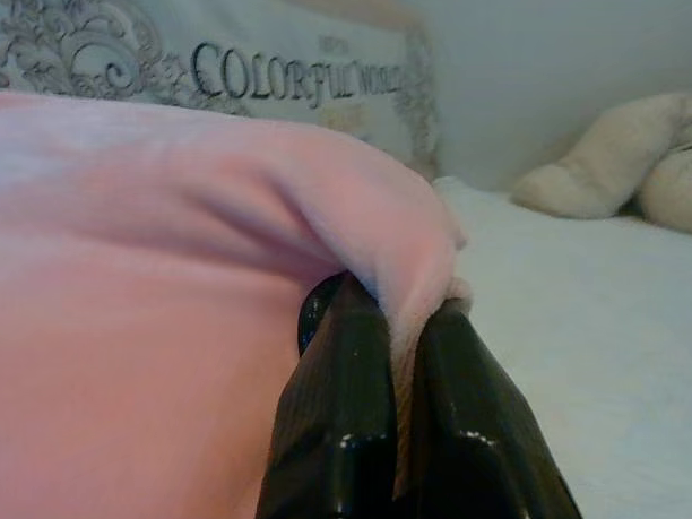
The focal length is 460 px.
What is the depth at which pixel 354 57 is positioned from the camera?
872 mm

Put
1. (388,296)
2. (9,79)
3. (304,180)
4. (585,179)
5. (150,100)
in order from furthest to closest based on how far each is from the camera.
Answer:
(585,179), (150,100), (9,79), (304,180), (388,296)

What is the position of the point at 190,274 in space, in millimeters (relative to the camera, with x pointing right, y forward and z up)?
(-40, 118, -4)

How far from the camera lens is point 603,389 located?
0.465 metres

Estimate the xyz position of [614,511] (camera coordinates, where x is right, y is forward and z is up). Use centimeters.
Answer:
(19.5, 33.3, -18.3)

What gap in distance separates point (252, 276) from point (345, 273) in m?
0.036

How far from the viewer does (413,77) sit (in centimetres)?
113.8

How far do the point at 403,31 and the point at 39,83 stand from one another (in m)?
0.887

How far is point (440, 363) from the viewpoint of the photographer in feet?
0.211

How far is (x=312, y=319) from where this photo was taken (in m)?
0.086

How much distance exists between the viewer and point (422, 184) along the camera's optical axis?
114 mm

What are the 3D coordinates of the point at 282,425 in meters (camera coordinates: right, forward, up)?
(-0.009, 0.064, -0.023)

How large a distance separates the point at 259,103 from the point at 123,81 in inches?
8.34

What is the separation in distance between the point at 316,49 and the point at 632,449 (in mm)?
693

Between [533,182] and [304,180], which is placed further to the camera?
[533,182]

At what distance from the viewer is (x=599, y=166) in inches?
40.64

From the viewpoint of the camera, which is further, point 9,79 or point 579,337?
point 579,337

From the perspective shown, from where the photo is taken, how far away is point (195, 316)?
11.1cm

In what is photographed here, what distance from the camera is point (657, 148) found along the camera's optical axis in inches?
38.98

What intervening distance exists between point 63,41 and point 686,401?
0.669 meters

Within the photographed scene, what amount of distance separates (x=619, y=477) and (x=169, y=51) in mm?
582

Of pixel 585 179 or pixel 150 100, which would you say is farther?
pixel 585 179

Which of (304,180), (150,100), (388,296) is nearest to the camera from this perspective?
(388,296)
